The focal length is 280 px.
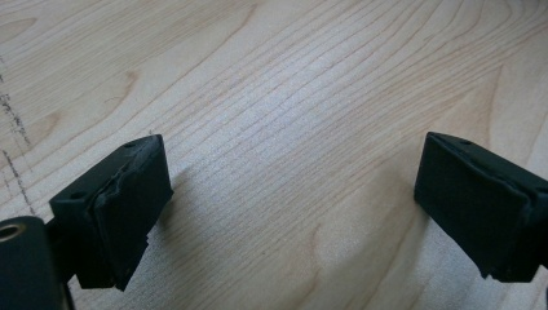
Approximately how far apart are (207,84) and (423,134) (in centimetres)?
8.9

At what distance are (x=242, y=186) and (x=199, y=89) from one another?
0.151ft

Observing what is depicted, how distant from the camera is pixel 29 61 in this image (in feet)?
0.400

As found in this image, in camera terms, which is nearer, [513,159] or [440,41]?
[513,159]

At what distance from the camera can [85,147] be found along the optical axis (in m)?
0.106

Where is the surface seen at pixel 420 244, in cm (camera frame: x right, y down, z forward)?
(4.8, 3.0, 9.2)

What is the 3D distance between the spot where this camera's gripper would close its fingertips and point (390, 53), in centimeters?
6.5

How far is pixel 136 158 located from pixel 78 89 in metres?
0.067

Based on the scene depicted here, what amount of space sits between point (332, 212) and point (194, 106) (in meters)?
0.068

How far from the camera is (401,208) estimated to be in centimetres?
9.7

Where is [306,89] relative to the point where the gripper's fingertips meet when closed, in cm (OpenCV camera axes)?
(0.4, -2.9, 0.5)

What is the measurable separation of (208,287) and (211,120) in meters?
0.060

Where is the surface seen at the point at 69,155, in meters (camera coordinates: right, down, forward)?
(-0.077, 0.000, 0.105)

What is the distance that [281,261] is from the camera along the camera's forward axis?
0.295 ft

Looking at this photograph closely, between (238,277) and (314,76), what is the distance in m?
0.083

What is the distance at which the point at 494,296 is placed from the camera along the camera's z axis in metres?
0.086

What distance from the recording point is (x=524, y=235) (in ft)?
0.191

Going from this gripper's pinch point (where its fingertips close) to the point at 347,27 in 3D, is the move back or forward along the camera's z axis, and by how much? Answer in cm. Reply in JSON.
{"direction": "forward", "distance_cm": 1.9}

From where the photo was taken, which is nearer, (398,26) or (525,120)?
(525,120)

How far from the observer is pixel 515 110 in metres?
0.113

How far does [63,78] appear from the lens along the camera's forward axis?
119mm

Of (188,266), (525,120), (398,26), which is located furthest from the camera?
(398,26)

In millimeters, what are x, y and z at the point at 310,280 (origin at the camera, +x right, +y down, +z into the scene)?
(11, 39, 88)

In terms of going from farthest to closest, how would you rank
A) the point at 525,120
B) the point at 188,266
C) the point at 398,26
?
1. the point at 398,26
2. the point at 525,120
3. the point at 188,266

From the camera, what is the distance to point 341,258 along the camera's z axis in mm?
90

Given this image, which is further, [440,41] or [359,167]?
[440,41]

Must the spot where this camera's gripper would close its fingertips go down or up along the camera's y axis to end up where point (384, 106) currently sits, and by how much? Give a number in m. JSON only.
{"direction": "up", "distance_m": 0.022}
